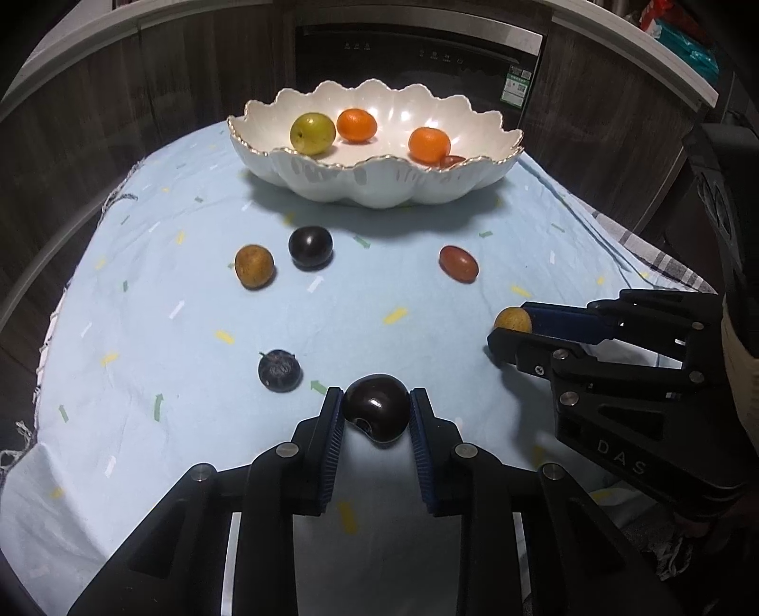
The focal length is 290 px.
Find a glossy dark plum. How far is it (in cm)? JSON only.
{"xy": [376, 411], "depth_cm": 10.5}
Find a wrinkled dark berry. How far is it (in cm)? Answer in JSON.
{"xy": [279, 370], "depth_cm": 13.2}
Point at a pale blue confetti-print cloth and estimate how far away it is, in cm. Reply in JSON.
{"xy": [189, 370], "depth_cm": 13.7}
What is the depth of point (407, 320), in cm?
16.6
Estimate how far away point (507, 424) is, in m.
0.13
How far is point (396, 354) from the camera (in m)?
0.15
